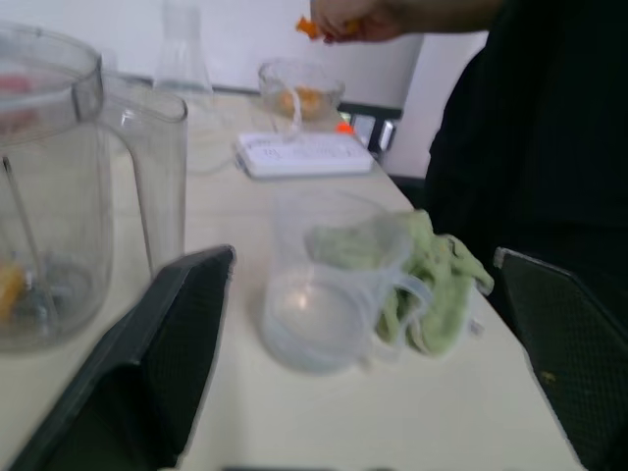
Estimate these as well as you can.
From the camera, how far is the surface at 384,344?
The camera is separated from the surface at 384,344 by 31.9 cm.
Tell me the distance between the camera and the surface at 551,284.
The range from the camera to the surface at 551,284 is 7.7 cm.
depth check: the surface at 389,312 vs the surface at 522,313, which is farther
Of the surface at 389,312 and the surface at 522,313, the more remote from the camera is the surface at 389,312.
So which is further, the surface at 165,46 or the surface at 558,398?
For the surface at 165,46 versus the surface at 558,398, the deeper object is the surface at 165,46.
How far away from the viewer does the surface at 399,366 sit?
The estimated depth of the surface at 399,366 from the camera is 30.6 cm.
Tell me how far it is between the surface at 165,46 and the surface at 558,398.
Measured point to point, the surface at 165,46 and the surface at 558,398 are 55.9 cm apart.
